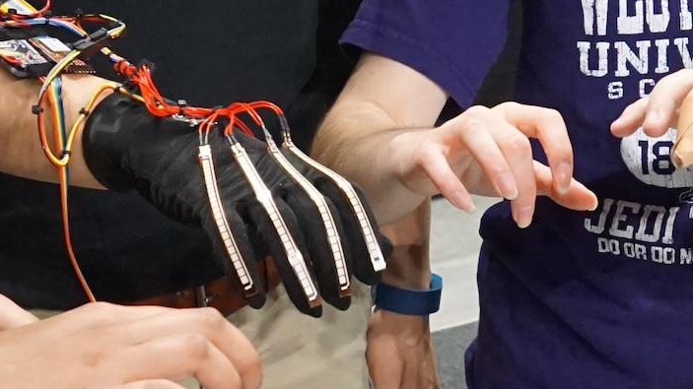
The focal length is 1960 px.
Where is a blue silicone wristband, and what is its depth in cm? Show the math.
Position in the image: (409, 298)
Opposite edges: (375, 299), (442, 296)
Apparent size = √((442 − 375)² + (299 − 296)²) = 67 px
Physical size ≈ 5.5 cm
Distance from the camera = focal length × physical size / apparent size = 1960 × 5.5 / 67 = 160.9 cm
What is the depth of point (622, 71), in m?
1.324
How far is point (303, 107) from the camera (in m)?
1.527
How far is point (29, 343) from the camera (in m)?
1.099
